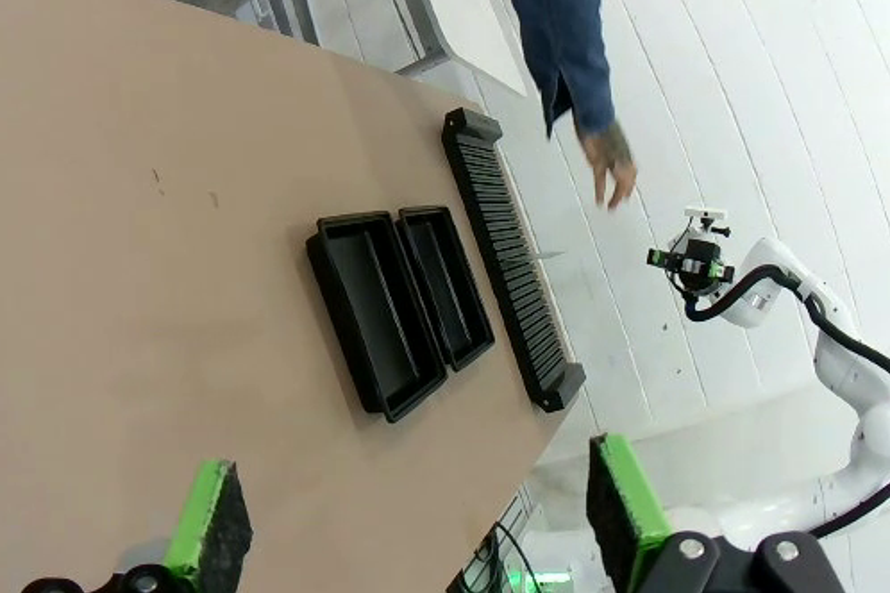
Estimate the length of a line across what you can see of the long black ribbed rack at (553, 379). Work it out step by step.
True size ≈ 47.9 cm
Opposite edges: (463, 110), (563, 405)
Apparent size = √((563 − 463)² + (405 − 110)²) = 311 px
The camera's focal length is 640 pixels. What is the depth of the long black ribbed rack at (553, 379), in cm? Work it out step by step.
Distance = focal length × true size / apparent size = 640 × 47.9 / 311 = 98.6 cm
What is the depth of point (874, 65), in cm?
162.3
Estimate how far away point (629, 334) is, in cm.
207.0
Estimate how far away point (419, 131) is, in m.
0.901
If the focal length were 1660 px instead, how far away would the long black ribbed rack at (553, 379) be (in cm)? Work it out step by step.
Distance = focal length × true size / apparent size = 1660 × 47.9 / 311 = 255.7 cm
